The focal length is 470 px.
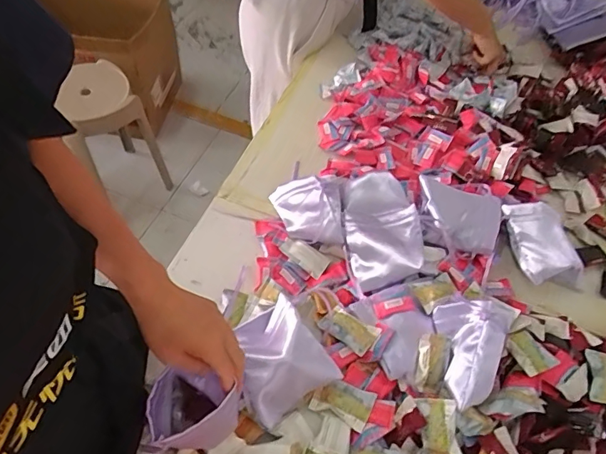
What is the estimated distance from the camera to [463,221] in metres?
0.763

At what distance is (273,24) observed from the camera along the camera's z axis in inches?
40.88

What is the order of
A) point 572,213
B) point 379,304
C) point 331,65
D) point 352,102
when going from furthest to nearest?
1. point 331,65
2. point 352,102
3. point 572,213
4. point 379,304

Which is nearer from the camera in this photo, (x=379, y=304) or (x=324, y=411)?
(x=324, y=411)

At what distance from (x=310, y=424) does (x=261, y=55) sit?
0.869 metres

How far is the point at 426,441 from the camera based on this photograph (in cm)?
57.8

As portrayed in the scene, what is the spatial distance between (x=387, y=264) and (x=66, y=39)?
71.7 centimetres

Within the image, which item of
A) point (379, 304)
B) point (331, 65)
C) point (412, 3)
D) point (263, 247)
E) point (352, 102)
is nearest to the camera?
point (379, 304)

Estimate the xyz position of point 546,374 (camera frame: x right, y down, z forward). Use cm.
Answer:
(33.2, 20.1, 63.7)

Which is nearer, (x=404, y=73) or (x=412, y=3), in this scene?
(x=404, y=73)

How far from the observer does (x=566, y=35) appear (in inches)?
47.89

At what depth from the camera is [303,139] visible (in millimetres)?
930

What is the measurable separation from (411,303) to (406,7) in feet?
3.141

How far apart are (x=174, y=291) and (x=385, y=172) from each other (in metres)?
0.477

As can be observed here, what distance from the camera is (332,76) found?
3.447 ft

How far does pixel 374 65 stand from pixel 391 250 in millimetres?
511

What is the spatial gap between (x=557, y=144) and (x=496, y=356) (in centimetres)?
50.7

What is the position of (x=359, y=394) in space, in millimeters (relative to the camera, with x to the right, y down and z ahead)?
(74, 219, 610)

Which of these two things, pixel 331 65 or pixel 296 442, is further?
pixel 331 65

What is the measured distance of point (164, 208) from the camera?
1815 millimetres

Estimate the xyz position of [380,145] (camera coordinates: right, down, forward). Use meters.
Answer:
(0.148, -0.157, 0.897)

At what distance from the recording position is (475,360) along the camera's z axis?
58.2 centimetres

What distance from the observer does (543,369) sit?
63.9 centimetres
